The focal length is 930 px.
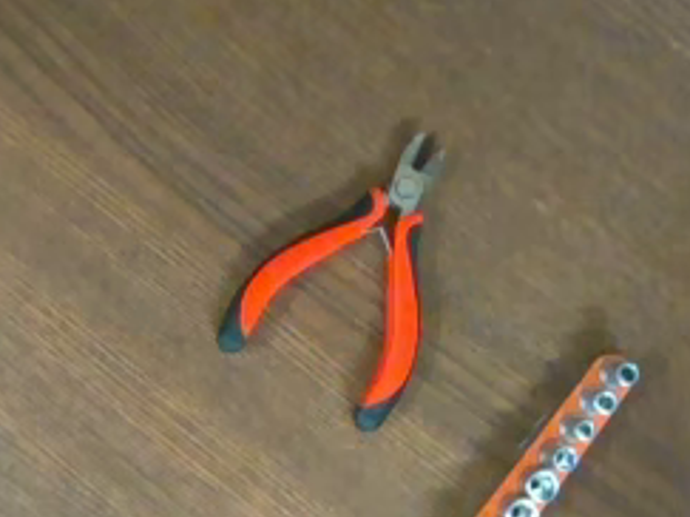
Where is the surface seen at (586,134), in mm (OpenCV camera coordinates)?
(91, -47, 375)

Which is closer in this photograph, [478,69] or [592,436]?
[592,436]

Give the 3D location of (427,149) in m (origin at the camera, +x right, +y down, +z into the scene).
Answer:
(0.030, -0.041, 0.364)

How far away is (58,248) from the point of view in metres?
0.336

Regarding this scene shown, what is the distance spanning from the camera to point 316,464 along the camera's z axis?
1.119 feet

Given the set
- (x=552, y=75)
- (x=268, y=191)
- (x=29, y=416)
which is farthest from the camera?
(x=552, y=75)

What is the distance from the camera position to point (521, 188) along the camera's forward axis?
1.206ft

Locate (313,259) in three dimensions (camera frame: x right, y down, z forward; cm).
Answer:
(-1.3, 0.1, 34.4)

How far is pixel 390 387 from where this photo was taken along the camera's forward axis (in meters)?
0.341

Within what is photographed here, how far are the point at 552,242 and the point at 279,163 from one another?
109 mm

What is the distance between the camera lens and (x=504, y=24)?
37.6 cm

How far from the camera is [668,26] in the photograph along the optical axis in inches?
15.22

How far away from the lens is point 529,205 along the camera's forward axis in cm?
36.7

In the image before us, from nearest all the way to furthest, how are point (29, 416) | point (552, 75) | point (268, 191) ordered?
point (29, 416) → point (268, 191) → point (552, 75)

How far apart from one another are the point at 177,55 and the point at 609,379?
20.1 cm

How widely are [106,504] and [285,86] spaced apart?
171mm

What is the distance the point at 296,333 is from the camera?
0.346m

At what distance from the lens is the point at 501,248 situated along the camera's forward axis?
0.363 m

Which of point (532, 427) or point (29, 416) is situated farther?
point (532, 427)

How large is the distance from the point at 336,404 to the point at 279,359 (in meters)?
0.027

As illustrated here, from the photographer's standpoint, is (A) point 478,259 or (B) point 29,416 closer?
(B) point 29,416

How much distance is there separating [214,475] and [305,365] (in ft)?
0.174

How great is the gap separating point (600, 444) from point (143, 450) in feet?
0.563
